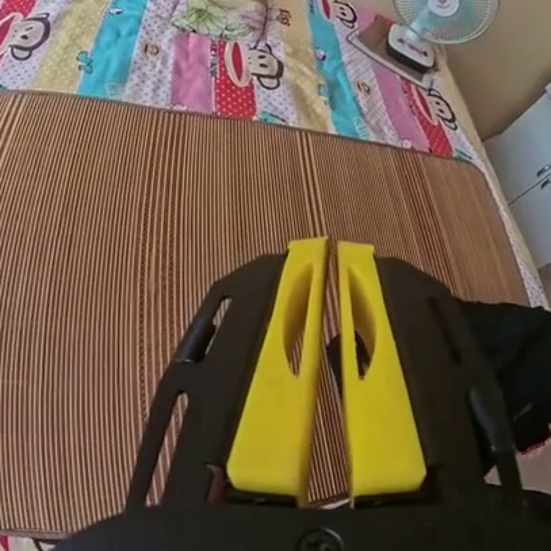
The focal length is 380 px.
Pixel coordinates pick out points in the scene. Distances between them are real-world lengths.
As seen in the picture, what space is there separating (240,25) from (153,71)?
1.546 ft

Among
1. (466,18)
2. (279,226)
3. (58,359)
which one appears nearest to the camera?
(58,359)

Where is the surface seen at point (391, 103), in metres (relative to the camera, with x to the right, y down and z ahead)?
(0.447, -0.683, 1.361)

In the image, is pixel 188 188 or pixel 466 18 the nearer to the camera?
pixel 188 188

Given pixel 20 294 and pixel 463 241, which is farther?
pixel 463 241

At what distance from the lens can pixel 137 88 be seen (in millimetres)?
944

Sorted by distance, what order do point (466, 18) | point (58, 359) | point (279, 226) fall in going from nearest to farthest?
point (58, 359)
point (279, 226)
point (466, 18)

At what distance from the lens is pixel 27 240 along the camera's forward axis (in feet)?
2.21

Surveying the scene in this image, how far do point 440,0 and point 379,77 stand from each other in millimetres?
488

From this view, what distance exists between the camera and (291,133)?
1.03 m

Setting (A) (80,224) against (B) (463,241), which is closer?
(A) (80,224)

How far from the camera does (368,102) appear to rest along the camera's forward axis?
1.30m

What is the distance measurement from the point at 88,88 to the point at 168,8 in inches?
21.75

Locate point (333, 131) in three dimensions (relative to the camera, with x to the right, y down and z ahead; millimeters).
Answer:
(177, -455, 1142)

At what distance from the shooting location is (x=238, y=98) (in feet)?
3.48

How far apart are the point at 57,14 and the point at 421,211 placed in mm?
1363

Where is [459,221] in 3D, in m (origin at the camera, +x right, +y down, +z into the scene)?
(0.595, -0.174, 1.128)

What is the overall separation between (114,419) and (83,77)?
86.4 cm

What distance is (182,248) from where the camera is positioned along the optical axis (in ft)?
2.58

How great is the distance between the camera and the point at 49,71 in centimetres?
87.5

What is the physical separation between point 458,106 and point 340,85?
0.71 meters

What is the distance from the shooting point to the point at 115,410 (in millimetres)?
620

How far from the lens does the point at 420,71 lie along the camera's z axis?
1596 millimetres
